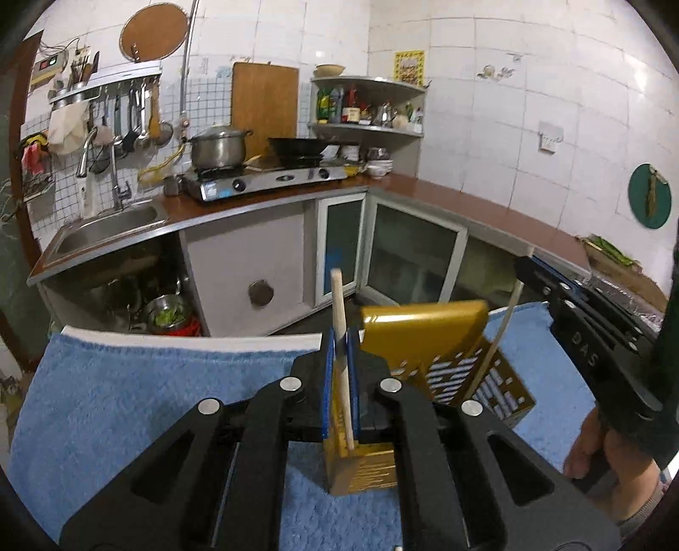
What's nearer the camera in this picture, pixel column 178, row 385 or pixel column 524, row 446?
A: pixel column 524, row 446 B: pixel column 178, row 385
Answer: A
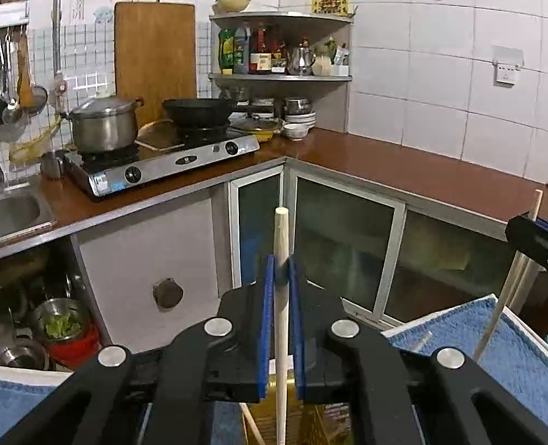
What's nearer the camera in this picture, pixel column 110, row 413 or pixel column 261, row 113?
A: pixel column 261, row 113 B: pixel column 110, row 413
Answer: B
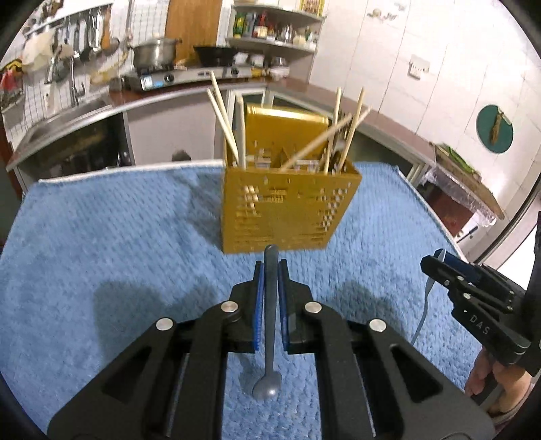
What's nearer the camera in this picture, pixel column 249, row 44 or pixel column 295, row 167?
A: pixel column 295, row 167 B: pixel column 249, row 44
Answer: A
